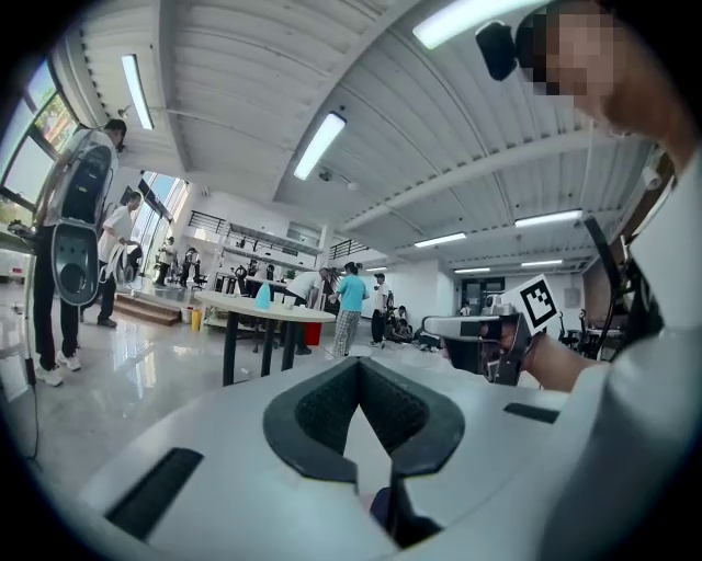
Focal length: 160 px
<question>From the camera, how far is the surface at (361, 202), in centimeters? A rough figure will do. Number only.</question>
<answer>317</answer>
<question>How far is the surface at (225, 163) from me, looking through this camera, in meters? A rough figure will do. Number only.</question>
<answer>2.19</answer>
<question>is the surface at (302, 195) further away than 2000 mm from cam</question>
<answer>Yes.</answer>
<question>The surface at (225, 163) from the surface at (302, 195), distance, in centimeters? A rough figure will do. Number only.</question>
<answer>163</answer>
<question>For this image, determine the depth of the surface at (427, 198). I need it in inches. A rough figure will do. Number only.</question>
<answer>105</answer>
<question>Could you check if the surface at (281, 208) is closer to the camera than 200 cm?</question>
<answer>No.</answer>
